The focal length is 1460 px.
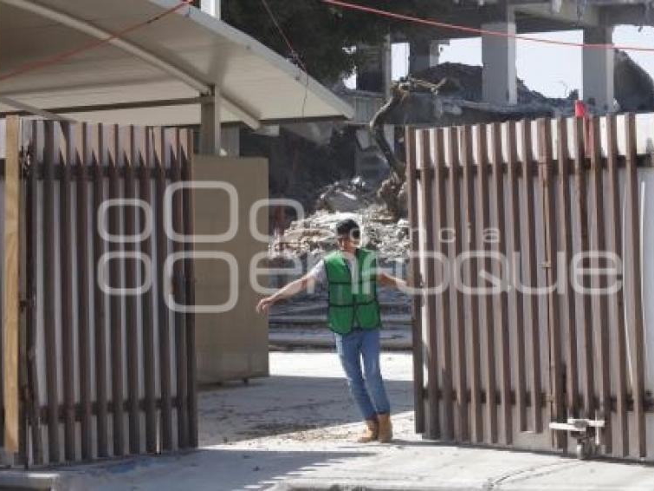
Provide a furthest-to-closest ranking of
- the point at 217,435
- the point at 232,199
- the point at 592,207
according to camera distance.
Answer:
1. the point at 232,199
2. the point at 217,435
3. the point at 592,207

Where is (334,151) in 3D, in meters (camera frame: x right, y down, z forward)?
(0.32, -3.84, 59.62)

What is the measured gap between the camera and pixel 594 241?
33.4ft

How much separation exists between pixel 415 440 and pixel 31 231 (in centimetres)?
343

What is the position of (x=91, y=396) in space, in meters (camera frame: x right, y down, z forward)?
(-1.73, 1.10, 10.75)

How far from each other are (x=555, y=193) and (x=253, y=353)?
6.47 m

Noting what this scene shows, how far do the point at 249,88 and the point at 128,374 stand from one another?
616cm

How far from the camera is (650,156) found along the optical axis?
32.3 ft

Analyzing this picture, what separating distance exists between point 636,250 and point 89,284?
3936mm

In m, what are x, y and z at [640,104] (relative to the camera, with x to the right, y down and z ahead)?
(13.13, -5.89, 61.05)

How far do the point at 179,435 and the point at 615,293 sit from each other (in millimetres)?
3595

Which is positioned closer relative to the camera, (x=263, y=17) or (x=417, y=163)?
(x=417, y=163)

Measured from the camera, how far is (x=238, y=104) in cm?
1732

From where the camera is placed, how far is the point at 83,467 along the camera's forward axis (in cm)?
1050

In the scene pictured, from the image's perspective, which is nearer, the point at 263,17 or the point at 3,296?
the point at 3,296

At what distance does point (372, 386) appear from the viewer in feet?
37.5

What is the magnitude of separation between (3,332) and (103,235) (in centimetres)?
106

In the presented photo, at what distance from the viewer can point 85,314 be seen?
35.1 ft

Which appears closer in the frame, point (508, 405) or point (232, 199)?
point (508, 405)

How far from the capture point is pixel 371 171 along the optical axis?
2246 inches

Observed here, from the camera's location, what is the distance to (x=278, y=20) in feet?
111

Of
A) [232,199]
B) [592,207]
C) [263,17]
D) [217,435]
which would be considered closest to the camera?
[592,207]

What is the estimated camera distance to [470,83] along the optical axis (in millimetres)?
65562
